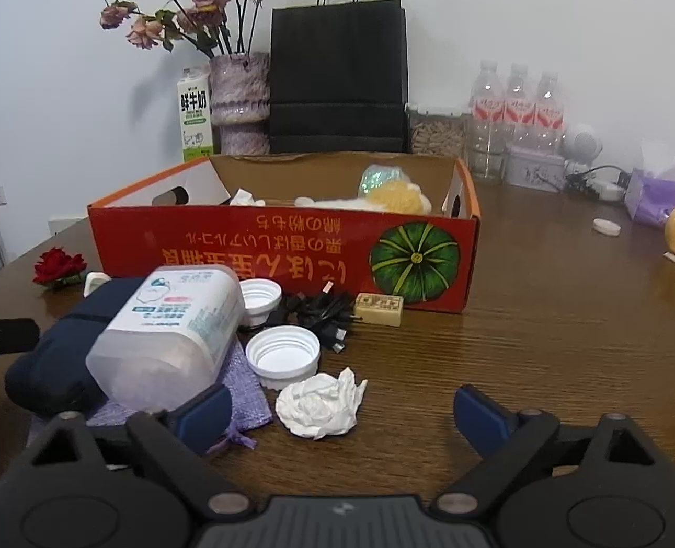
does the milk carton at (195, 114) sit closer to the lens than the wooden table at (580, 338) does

Nope.

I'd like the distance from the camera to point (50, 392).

About 155 mm.

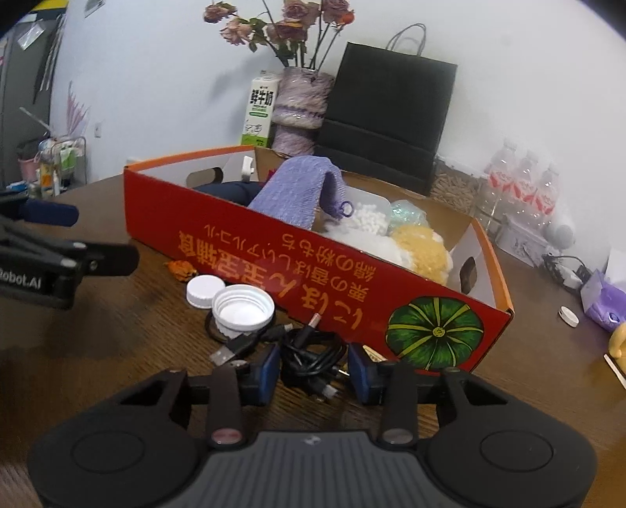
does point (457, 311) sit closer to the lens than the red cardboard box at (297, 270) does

Yep.

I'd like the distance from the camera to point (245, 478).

About 43 mm.

